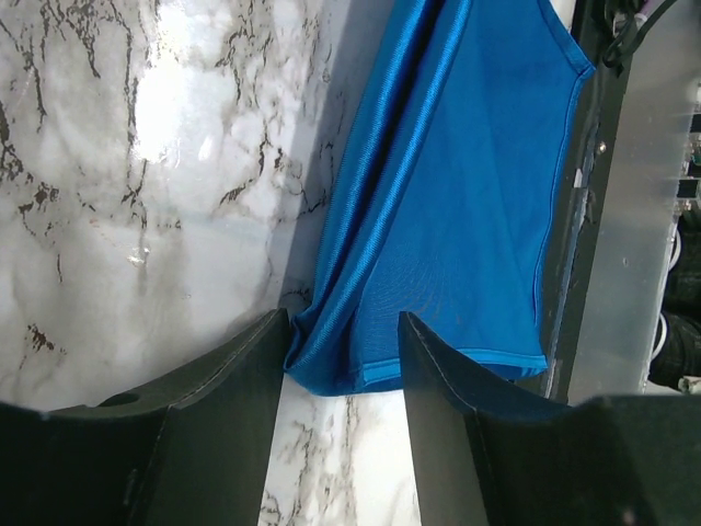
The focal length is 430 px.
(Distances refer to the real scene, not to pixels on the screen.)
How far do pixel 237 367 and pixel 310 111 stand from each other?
0.312 feet

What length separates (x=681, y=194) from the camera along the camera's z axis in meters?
0.694

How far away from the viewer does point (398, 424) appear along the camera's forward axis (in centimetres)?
22.0

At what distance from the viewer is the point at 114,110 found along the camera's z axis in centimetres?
10.8

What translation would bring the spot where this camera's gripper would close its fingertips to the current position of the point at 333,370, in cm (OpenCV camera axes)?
(-0.1, 2.0, 1.1)

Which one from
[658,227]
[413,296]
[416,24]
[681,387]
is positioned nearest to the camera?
[416,24]

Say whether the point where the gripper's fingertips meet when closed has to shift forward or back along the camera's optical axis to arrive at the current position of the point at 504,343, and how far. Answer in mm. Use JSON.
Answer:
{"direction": "forward", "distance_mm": 87}

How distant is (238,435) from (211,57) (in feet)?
0.344

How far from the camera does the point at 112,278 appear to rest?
0.370 feet

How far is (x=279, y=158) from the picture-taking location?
0.477 feet

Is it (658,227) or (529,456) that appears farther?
(658,227)

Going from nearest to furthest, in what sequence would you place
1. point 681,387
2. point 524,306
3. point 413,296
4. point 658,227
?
1. point 413,296
2. point 524,306
3. point 658,227
4. point 681,387

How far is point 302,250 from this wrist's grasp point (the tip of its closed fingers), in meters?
0.029

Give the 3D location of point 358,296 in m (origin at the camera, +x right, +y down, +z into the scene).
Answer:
(0.002, 0.010, 0.151)

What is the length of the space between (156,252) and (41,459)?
0.084 meters

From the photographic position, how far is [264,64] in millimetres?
136

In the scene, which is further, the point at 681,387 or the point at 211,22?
the point at 681,387

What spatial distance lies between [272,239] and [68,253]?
0.199 ft

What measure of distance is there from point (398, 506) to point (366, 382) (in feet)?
0.344

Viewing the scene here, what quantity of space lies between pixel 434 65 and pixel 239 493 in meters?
0.138

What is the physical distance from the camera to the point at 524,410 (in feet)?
0.220

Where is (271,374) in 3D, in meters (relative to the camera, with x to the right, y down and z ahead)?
(-0.027, 0.035, 0.141)

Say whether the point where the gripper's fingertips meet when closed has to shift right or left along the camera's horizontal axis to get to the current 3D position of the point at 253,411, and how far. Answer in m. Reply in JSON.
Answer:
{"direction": "left", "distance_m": 0.021}

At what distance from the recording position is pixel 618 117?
413mm

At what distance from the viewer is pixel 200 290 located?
0.431 ft

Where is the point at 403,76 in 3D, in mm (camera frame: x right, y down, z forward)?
(16, -63, 140)
